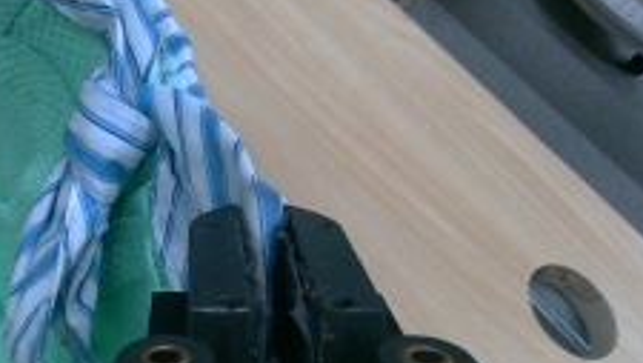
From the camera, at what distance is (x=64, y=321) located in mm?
102

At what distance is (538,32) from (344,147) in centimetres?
132.7

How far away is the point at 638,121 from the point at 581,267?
49.55 inches

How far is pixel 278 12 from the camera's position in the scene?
0.354 m

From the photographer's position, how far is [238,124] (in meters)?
0.295

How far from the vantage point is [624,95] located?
1.504 m

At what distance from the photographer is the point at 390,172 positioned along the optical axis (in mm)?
319

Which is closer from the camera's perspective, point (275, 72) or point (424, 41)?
point (275, 72)

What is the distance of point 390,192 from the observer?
312 millimetres

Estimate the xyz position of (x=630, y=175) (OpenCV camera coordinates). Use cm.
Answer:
(59.0, -0.7, 134.0)

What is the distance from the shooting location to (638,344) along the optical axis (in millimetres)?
323

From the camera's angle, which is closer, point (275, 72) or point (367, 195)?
point (367, 195)

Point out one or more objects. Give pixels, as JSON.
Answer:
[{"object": "striped tie", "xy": [95, 121]}]

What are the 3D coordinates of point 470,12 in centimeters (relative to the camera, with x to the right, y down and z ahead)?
(31.3, -36.6, 146.0)

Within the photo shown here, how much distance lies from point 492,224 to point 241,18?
0.169m

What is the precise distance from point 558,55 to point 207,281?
5.036 ft

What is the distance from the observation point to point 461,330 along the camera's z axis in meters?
0.282

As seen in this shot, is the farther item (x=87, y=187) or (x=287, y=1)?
(x=287, y=1)
